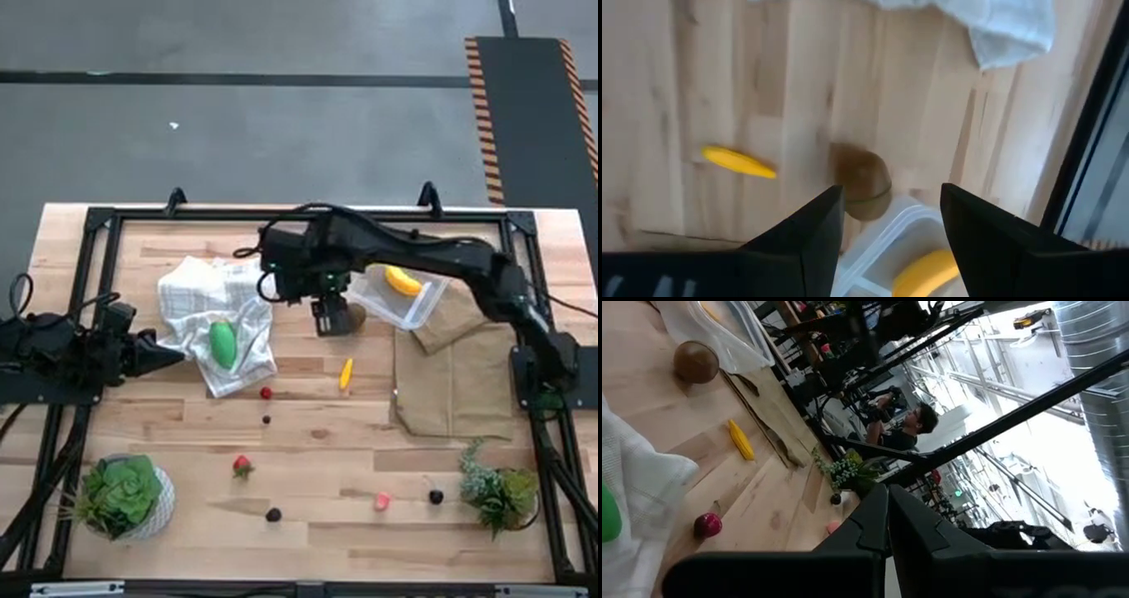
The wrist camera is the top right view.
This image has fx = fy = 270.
The gripper's remaining advance to be level with the brown ball at (862, 179) is 11.2 cm.
To center on the brown ball at (862, 179), the arm must translate left.
